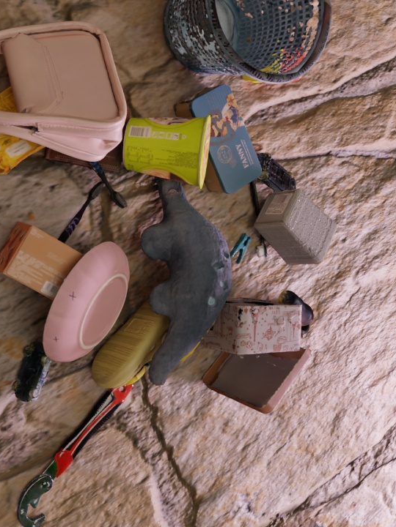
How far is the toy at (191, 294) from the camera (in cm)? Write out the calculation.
Edges: (157, 179), (169, 374)
True span parallel to the image plane ≈ 30.2 cm
Span in pixels = √((169 − 157)² + (374 − 179)²) = 195 px
Focal length ≈ 670 px
Distance from the camera = focal length × true span / span in pixels = 670 × 30.2 / 195 = 103.8 cm
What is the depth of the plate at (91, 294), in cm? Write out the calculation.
Edges: (117, 244), (58, 362)
True span parallel to the image plane ≈ 19.1 cm
Span in pixels = √((117 − 58)² + (362 − 244)²) = 132 px
Distance from the camera = focal length × true span / span in pixels = 670 × 19.1 / 132 = 96.9 cm
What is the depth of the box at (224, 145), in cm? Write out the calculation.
Edges: (200, 94), (240, 189)
True span parallel to the image plane ≈ 17.2 cm
Span in pixels = √((240 − 200)² + (189 − 94)²) = 103 px
Distance from the camera = focal length × true span / span in pixels = 670 × 17.2 / 103 = 111.9 cm
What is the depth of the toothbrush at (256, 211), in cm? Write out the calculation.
Edges: (253, 180), (263, 257)
True span parallel to the image plane ≈ 13.8 cm
Span in pixels = √((263 − 253)² + (257 − 180)²) = 78 px
Distance from the camera = focal length × true span / span in pixels = 670 × 13.8 / 78 = 118.5 cm
